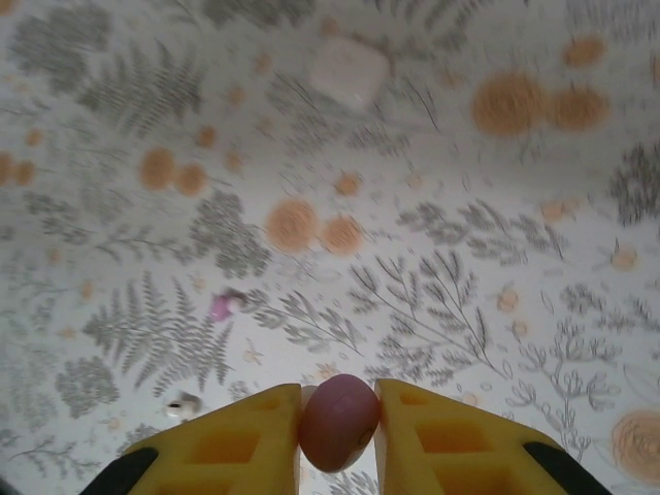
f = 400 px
Camera-wise, the point at (637, 471) or the pink earbud located at (221, 306), which is closer? Reply in plain English.
Checking the point at (637, 471) against the pink earbud located at (221, 306), the one with less depth is the point at (637, 471).

Estimate the distance between the camera and the white earbud located at (184, 405). Report lengths in cm. Reply in plain English.
The photo places the white earbud located at (184, 405) at a depth of 31.0 centimeters.

farther from camera: the point at (448, 105) or the point at (632, 185)? Reply in plain English.
From the camera's viewpoint, the farther of the point at (448, 105) and the point at (632, 185) is the point at (448, 105).

What depth does the camera see the point at (534, 275) at? Report lengths in cm. Reply in plain English.
The point at (534, 275) is at a depth of 25.0 centimeters.

Distance of the point at (624, 290) from the lens? Report lengths in cm. Reply in plain English.
The point at (624, 290) lies at roughly 23.3 centimeters from the camera.

depth from camera for the point at (380, 342)
Report lengths in cm. Reply in plain English.
The depth of the point at (380, 342) is 27.6 centimeters.

Looking at this photo, what's the depth of the point at (592, 240)? Report lengths in cm. Reply in plain English.
The point at (592, 240) lies at roughly 24.2 centimeters from the camera.

